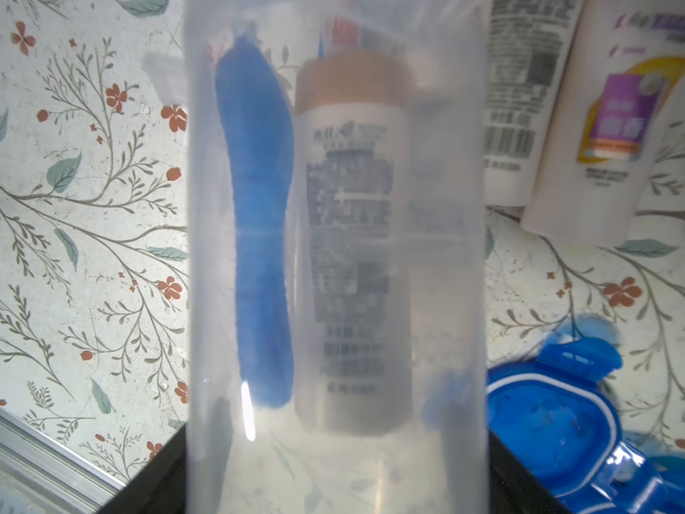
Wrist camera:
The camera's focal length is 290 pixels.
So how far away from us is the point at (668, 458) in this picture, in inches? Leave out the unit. 6.6
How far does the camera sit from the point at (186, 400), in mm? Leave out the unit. 205
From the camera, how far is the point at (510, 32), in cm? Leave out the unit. 10.6
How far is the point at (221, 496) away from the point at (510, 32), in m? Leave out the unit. 0.182
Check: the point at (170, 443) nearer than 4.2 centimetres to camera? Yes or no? No
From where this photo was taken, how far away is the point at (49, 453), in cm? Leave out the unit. 24.2
